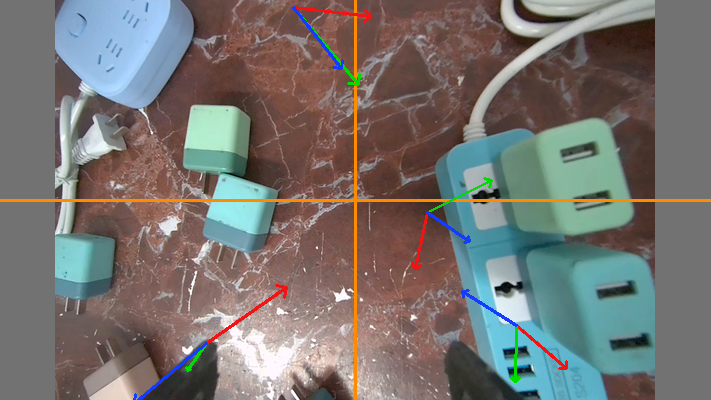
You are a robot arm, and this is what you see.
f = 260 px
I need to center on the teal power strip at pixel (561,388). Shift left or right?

right

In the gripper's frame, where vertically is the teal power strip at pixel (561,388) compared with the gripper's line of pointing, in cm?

6 centimetres down

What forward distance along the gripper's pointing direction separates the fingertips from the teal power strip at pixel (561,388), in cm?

2 centimetres

